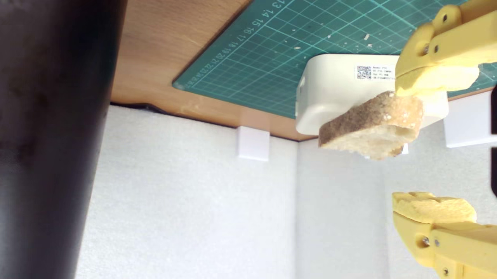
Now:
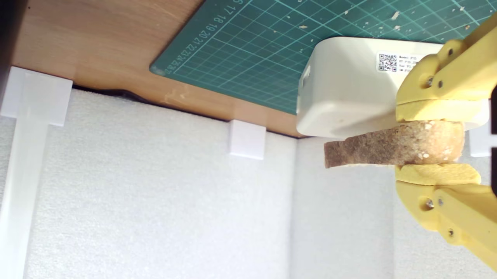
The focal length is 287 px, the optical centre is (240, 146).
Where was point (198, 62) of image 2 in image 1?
[213, 77]
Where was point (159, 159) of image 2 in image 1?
[177, 162]
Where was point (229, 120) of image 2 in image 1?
[236, 126]
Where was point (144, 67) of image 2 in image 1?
[167, 83]
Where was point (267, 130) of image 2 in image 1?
[270, 134]
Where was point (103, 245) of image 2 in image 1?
[132, 238]
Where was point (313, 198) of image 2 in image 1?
[315, 195]
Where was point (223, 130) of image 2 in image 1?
[231, 136]
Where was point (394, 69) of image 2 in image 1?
[369, 77]
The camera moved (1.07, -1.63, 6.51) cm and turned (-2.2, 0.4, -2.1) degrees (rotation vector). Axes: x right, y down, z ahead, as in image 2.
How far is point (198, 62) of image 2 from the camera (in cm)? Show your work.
Same point in image 1: (213, 77)
Lens distortion: small
Without the rotation = (213, 77) rotated by (2.2, -0.4, 2.1) degrees = (213, 64)
Disparity in x = 213 - 198 = 15 px
Pixels from centre = 213 - 240 = -27 px
Depth = (focal length × move right - pixels from centre × move ahead) / disparity = (287 × 1.07 - (-27) × 6.51) / 15 = (307.09 - (-175.77)) / 15 = 482.86 / 15 = 32.2 cm
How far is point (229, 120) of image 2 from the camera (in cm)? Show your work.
Same point in image 1: (236, 126)
Lens distortion: small
Without the rotation = (236, 126) rotated by (2.2, -0.4, 2.1) degrees = (235, 115)
Disparity in x = 235 - 229 = 6 px, too small to triangulate
Estimated depth ≈ 56.5 cm
